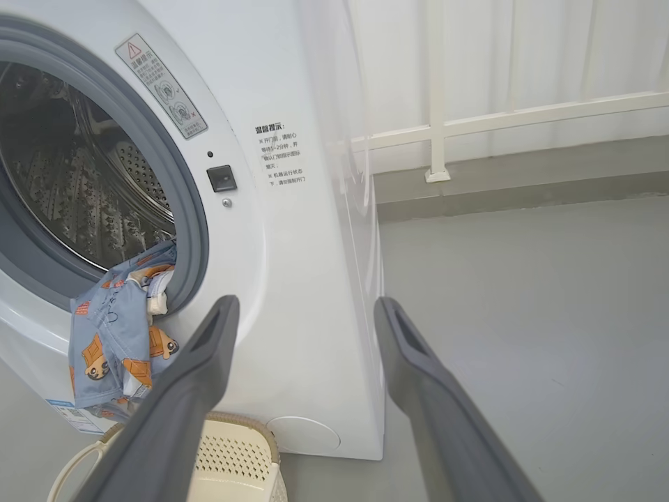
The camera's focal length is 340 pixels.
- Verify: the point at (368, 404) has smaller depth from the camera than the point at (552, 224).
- yes
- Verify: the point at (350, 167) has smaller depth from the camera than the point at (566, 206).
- yes
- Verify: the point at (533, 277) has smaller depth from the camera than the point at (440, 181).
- yes
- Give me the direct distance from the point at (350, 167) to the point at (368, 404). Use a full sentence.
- The segment joining the point at (350, 167) and the point at (368, 404) has a length of 279 millimetres.
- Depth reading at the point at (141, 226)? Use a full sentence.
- The z-distance from the camera to the point at (141, 226) is 698 millimetres.
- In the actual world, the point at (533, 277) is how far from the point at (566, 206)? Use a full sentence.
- The point at (533, 277) and the point at (566, 206) sit about 360 millimetres from each other.
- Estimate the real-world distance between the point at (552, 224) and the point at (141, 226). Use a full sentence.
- The real-world distance between the point at (552, 224) and the point at (141, 226) is approximately 1026 millimetres.
